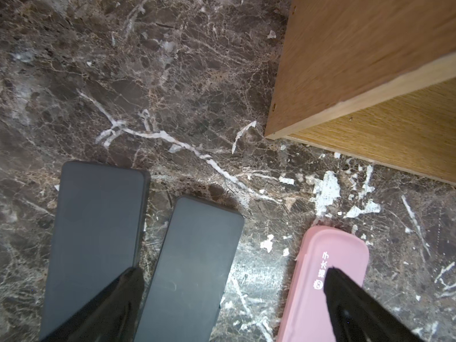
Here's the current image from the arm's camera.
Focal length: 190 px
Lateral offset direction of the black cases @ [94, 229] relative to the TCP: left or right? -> Should be left.
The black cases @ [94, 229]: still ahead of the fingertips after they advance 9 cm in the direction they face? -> No
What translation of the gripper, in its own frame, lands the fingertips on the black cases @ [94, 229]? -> It's 11.9 cm to the left, 3.1 cm down and 6.4 cm forward.
